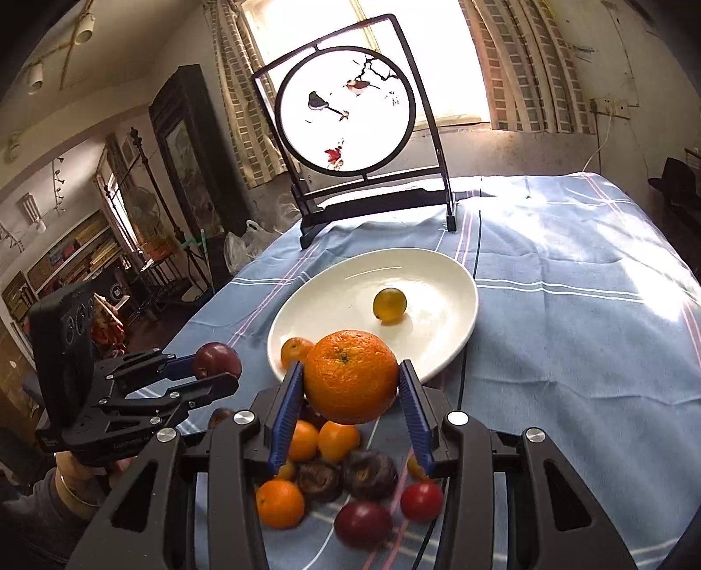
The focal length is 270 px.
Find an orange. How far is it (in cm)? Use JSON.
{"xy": [351, 371], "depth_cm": 10.9}
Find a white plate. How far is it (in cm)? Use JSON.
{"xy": [437, 325], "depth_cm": 29.0}
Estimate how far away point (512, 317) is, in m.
0.27
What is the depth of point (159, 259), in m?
2.42
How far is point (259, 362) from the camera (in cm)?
34.5
